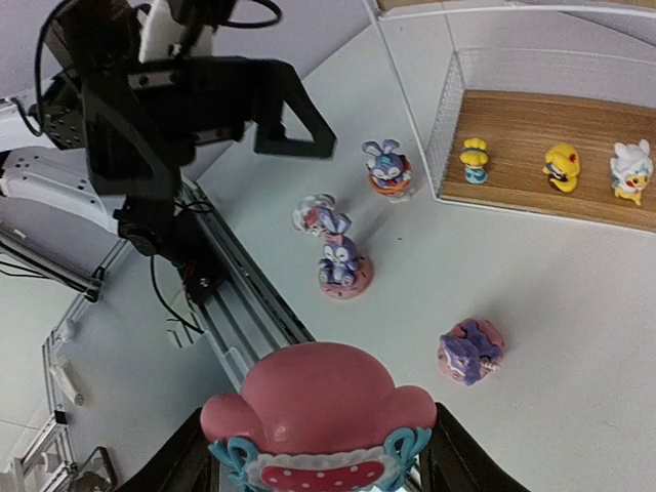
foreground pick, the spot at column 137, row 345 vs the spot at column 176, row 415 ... The spot at column 176, row 415
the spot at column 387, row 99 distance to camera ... 52.4 cm
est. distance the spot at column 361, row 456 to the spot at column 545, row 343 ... 30.2 cm
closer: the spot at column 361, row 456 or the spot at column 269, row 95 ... The spot at column 361, row 456
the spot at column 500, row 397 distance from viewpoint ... 27.8 cm
